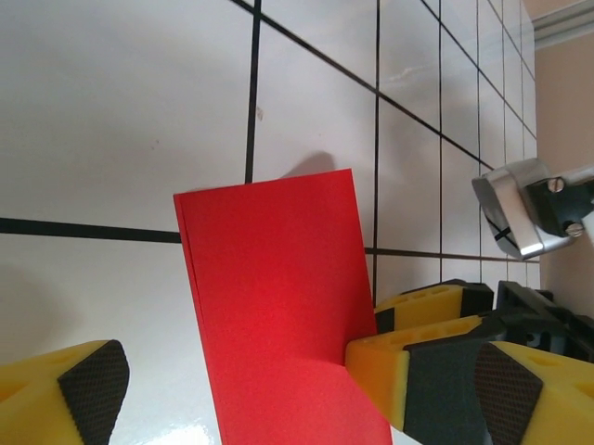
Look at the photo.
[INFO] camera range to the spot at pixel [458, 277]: 321 millimetres
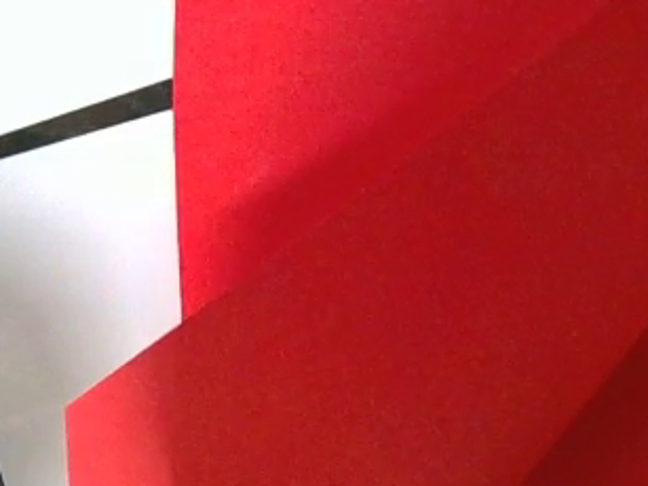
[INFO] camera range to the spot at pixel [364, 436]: 82 millimetres
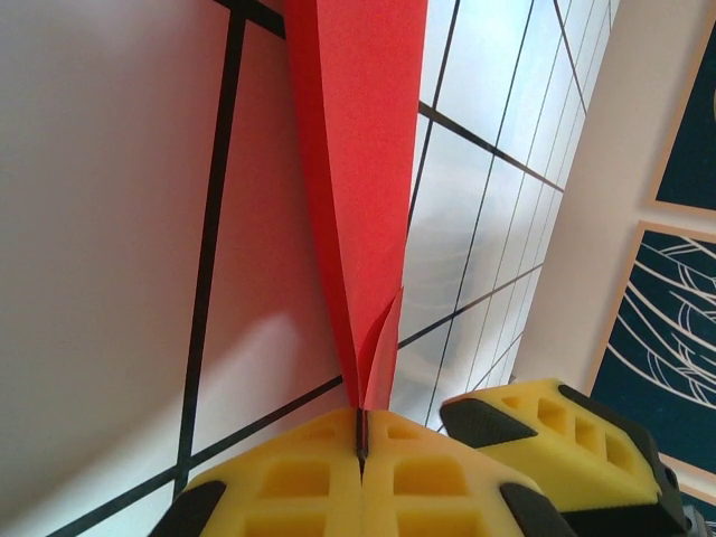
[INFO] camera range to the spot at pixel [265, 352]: 119 millimetres
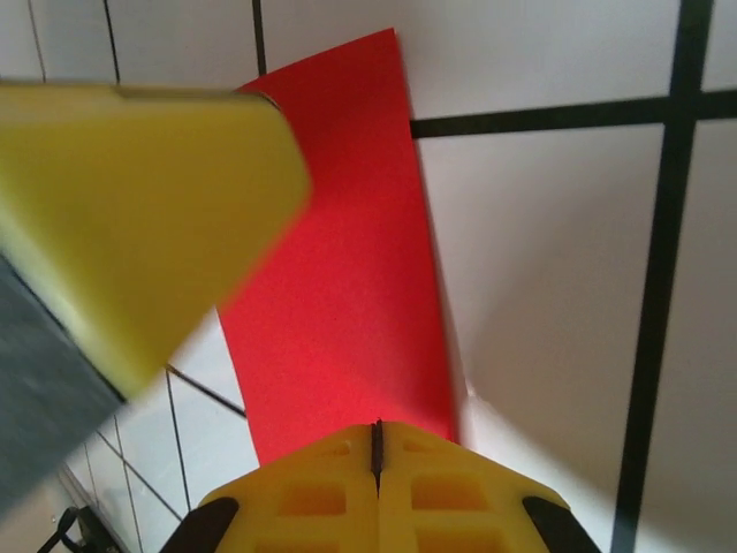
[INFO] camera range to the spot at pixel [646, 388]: 77 millimetres
